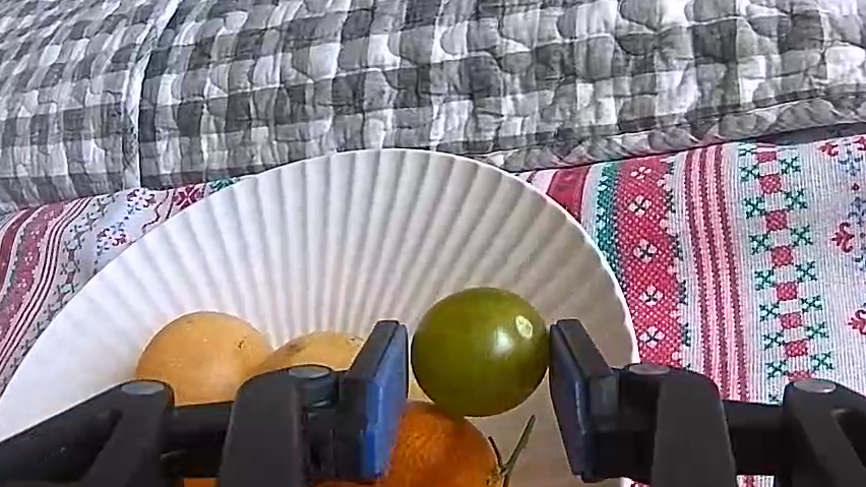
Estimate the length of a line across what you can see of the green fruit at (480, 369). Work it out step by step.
Real size ~ 2.4 cm
Opposite edges: (480, 287), (480, 417)
Size in the image = 417 - 287 = 130 px
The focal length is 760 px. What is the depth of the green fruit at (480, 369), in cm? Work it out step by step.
Depth = focal length * real size / size in the image = 760 * 2.4 / 130 = 14.0 cm
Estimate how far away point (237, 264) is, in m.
0.257
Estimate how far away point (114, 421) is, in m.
0.081
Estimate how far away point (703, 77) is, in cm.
25.0
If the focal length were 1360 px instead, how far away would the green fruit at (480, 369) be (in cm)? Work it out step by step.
Depth = focal length * real size / size in the image = 1360 * 2.4 / 130 = 25.1 cm
